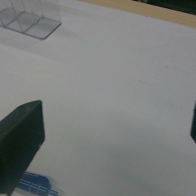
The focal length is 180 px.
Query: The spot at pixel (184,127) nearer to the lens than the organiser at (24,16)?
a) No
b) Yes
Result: b
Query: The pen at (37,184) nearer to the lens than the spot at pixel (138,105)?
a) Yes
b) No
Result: a
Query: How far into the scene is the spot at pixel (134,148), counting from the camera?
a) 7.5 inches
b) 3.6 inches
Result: a
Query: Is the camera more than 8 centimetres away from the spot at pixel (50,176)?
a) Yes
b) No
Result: a
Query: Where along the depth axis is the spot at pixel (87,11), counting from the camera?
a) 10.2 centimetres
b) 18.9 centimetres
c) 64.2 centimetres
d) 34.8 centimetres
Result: d
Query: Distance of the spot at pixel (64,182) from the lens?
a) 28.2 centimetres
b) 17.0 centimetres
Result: b
